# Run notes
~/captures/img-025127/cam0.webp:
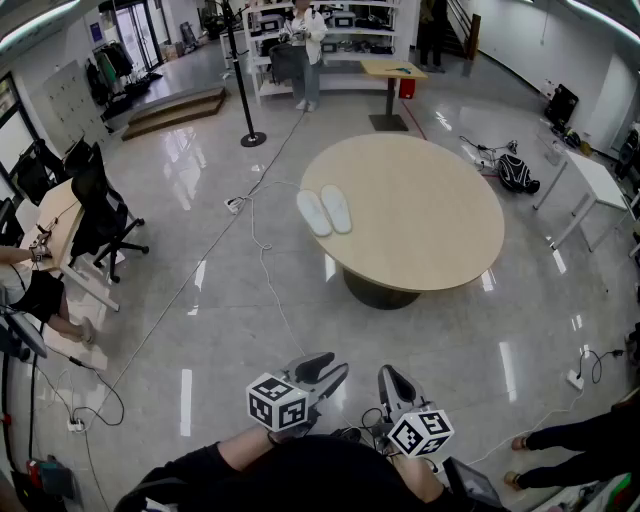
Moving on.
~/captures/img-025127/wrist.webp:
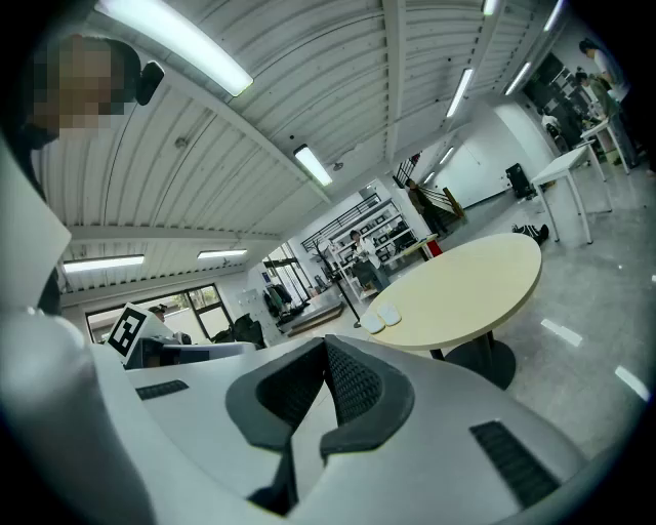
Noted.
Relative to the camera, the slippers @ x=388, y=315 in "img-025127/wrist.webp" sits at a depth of 0.73 meters.
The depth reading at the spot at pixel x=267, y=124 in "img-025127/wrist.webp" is 1.45 meters.
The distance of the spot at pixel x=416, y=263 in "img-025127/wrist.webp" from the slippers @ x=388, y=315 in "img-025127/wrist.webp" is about 3.58 meters.
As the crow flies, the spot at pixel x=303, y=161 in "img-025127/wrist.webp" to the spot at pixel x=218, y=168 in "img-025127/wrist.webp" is 1.15 meters.
